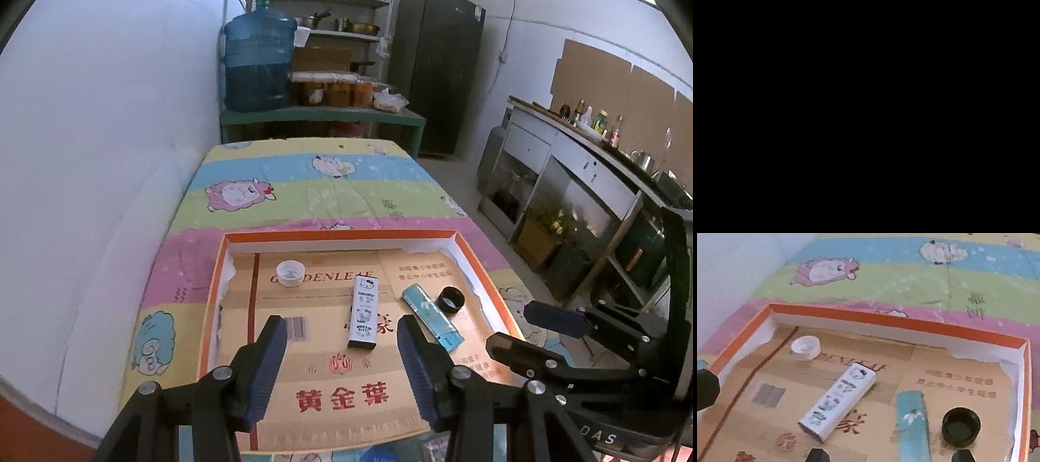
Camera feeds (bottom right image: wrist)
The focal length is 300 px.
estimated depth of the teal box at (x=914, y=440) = 21.4cm
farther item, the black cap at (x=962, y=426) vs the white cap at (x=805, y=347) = The white cap
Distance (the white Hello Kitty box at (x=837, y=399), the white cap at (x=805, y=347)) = 8.9cm
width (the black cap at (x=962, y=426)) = 3.0cm
